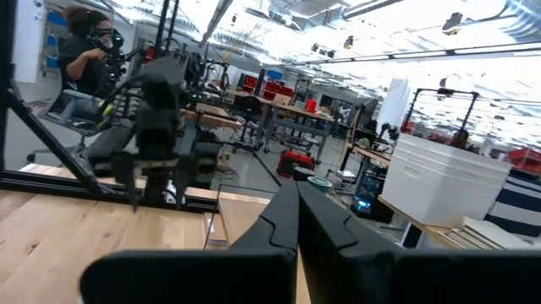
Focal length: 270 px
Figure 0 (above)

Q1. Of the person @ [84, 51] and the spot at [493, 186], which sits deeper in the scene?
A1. person @ [84, 51]

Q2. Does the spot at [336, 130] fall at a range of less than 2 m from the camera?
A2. No.

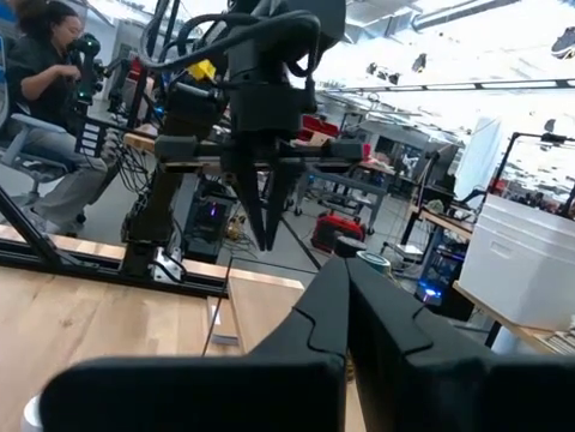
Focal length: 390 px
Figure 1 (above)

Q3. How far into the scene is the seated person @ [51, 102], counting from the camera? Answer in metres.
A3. 2.26

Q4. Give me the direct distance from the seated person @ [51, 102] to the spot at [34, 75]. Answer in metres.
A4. 0.15

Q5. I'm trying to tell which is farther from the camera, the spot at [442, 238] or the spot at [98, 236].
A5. spot at [442, 238]

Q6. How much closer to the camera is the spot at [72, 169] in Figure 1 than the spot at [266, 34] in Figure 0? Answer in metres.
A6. 2.71

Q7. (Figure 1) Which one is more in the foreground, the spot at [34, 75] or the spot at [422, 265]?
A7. spot at [34, 75]

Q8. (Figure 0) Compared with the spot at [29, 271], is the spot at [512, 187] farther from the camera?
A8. Yes.

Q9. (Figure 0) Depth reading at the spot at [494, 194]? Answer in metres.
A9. 1.14

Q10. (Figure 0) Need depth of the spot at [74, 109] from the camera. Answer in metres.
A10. 2.27

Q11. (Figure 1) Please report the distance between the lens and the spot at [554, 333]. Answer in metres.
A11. 1.01

